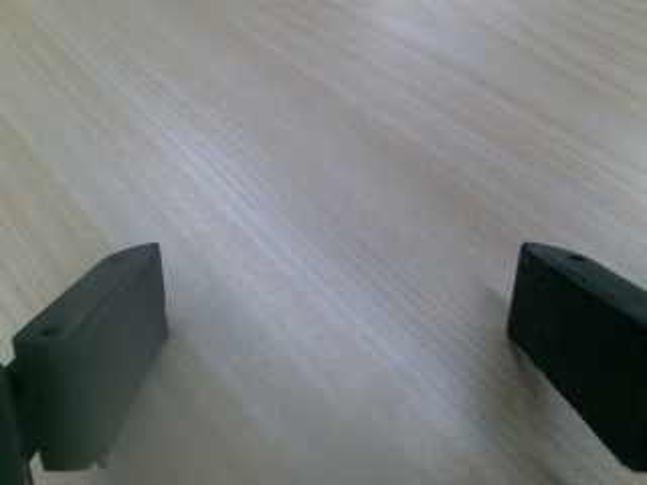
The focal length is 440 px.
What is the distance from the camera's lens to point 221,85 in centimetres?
14.0

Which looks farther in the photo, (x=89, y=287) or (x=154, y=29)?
(x=154, y=29)

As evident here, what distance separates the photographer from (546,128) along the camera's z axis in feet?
0.449

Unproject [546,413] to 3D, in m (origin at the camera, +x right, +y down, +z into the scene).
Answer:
(0.048, 0.037, 0.098)

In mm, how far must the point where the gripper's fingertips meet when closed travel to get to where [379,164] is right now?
35

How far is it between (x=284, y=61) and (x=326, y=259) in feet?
0.246

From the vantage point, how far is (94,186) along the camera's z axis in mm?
120

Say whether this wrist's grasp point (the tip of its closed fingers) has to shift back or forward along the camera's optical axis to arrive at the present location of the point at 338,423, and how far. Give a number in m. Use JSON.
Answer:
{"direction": "back", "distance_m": 0.018}

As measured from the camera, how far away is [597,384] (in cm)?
6.9

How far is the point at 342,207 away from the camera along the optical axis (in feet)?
0.395

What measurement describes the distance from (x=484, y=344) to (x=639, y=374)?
1.71 inches

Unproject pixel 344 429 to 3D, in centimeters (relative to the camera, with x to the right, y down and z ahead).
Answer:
(0.4, 4.0, 9.4)

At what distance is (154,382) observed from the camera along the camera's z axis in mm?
96

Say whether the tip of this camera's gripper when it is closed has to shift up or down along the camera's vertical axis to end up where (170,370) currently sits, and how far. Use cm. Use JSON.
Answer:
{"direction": "down", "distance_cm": 2.3}

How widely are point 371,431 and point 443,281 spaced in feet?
0.132

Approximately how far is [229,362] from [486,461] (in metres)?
0.058

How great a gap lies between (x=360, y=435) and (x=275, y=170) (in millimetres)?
72

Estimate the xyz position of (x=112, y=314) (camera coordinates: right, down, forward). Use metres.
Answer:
(-0.033, 0.011, 0.067)

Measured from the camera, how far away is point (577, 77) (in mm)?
148

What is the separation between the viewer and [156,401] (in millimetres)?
95

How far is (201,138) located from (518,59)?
10.9 cm

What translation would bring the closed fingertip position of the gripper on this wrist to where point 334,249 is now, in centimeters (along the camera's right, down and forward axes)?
(0.0, -0.5, 0.2)

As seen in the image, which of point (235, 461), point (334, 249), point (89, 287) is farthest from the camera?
point (334, 249)

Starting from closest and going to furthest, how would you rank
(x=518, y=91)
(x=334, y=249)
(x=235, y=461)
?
(x=235, y=461)
(x=334, y=249)
(x=518, y=91)

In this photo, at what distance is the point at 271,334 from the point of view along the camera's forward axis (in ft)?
0.337

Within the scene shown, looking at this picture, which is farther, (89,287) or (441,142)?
(441,142)
